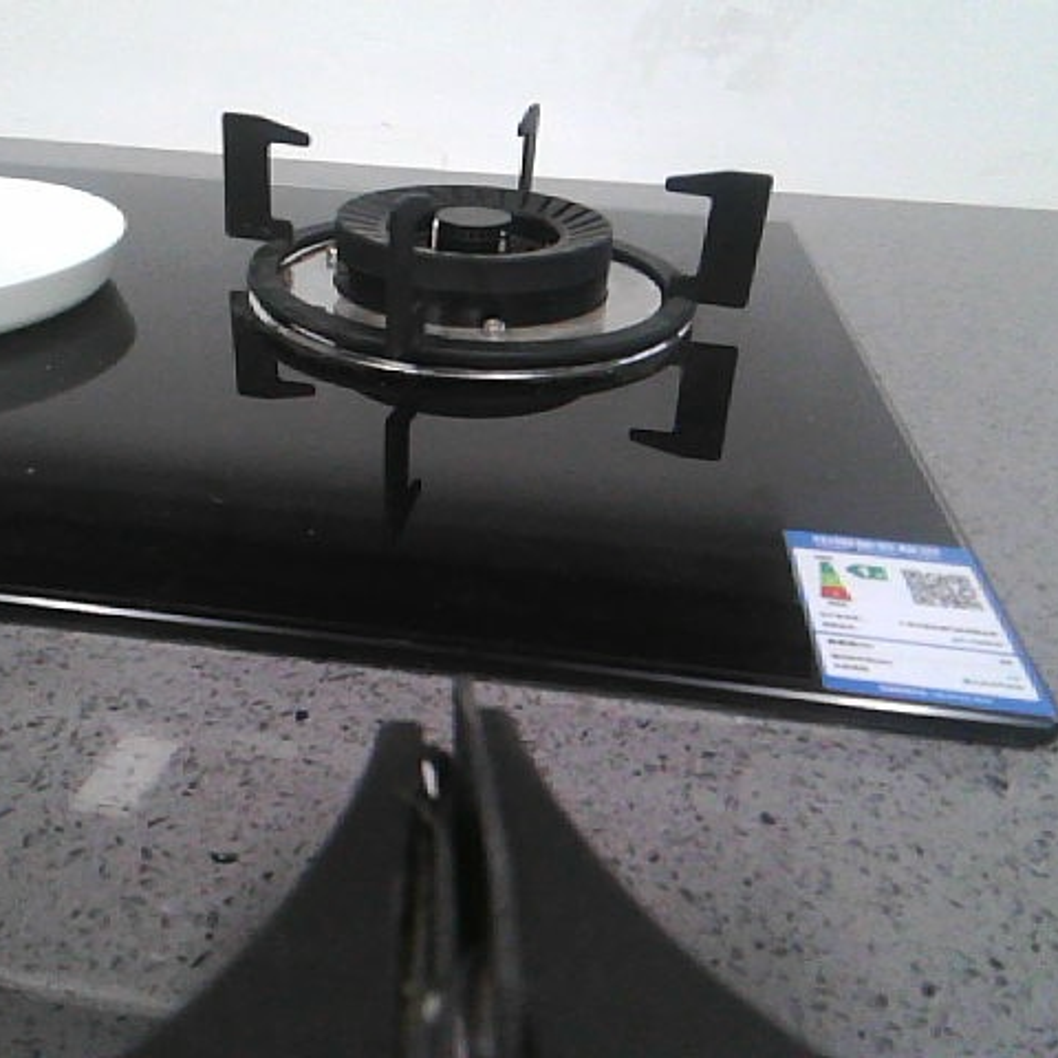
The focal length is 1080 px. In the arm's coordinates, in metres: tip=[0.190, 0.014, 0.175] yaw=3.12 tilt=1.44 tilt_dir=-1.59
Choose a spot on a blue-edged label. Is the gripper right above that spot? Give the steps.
Blue-edged label: pixel (918, 624)
Going straight down, the gripper lands: below the picture
Gap right in the picture ≈ 0.107 m
Gap up in the picture ≈ 0.119 m
Picture right, in the arm's axes = (cos(yaw), sin(yaw)) = (cos(3.12), sin(3.12)) = (-1.000, 0.022)
Picture up, in the arm's axes = (-sin(yaw), cos(yaw)) = (-0.022, -1.000)
Move = gap right × picture right + gap up × picture up = 0.107 × (-1.000, 0.022) + 0.119 × (-0.022, -1.000) = (-0.110, -0.117) m
Target = tip + move = (0.190, 0.014) + (-0.110, -0.117) = (0.080, -0.103) m
Distance to move = √((-0.110)² + (-0.117)²) = 0.161 m
Lined up (within 0.02 m)? 0.161 ≥ 0.02, so no
